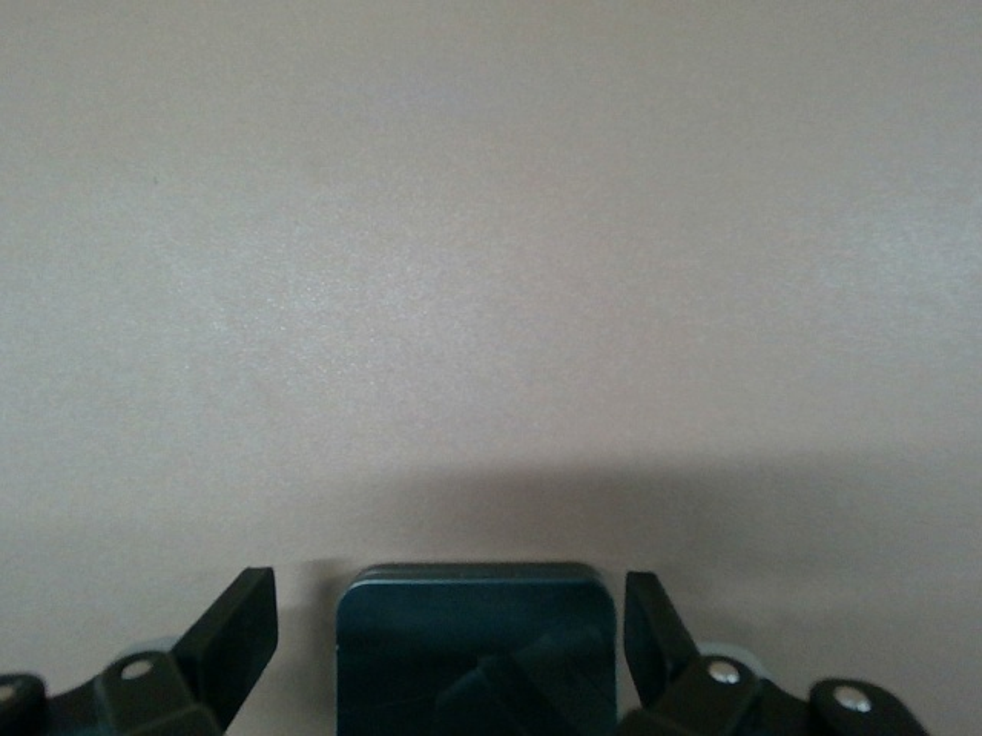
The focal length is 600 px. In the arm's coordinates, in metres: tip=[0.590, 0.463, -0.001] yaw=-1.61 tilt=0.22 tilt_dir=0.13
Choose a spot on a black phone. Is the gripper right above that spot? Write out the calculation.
Black phone: pixel (477, 643)
Where the gripper would land: (455, 586)
Error right in the image ≈ 0.006 m
Error up in the image ≈ -0.012 m
Image right, in the arm's axes = (cos(yaw), sin(yaw)) = (cos(-1.61), sin(-1.61)) = (-0.039, -0.999)
Image up, in the arm's axes = (-sin(yaw), cos(yaw)) = (0.999, -0.039)
Move = error right × image right + error up × image up = 0.006 × (-0.039, -0.999) + (-0.012) × (0.999, -0.039) = (-0.012, -0.006) m
New position = tip + move = (0.590, 0.463) + (-0.012, -0.006) = (0.578, 0.457) m
Length of the move = √((-0.012)² + (-0.006)²) = 0.013 m
Lined up (within 0.02 m)? 0.013 < 0.02, so yes
